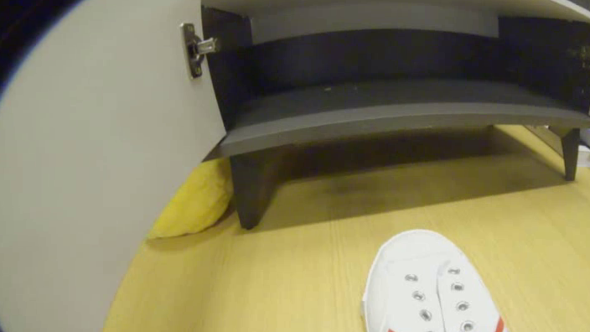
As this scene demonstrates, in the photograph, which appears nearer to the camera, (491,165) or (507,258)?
(507,258)

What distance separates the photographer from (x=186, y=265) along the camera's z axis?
1.028ft

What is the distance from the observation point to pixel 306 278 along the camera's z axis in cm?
24.8

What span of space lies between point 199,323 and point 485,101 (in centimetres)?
42.3

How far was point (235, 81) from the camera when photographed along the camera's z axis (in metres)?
0.341

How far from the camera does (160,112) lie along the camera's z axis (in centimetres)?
18.9

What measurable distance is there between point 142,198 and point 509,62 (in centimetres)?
56.7

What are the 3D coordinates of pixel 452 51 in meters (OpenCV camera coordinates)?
(0.245, -0.242, 0.369)

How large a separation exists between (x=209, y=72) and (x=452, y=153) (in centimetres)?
37.8

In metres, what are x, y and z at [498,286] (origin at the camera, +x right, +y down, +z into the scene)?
(0.182, 0.120, 0.168)

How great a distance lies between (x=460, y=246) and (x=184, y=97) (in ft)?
1.031

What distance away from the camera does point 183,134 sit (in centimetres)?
21.6

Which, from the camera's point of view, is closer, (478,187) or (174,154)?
(174,154)

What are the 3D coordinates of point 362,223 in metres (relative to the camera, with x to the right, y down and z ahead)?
(0.077, 0.075, 0.296)

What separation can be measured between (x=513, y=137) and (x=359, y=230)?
40.1cm

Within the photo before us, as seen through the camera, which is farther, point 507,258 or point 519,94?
point 519,94

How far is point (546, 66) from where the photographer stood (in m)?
0.254

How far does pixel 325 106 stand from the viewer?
0.961 feet

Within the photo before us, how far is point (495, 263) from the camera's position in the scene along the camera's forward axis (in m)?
0.191

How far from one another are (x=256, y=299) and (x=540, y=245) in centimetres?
31.9

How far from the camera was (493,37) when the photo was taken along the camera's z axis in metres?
0.338
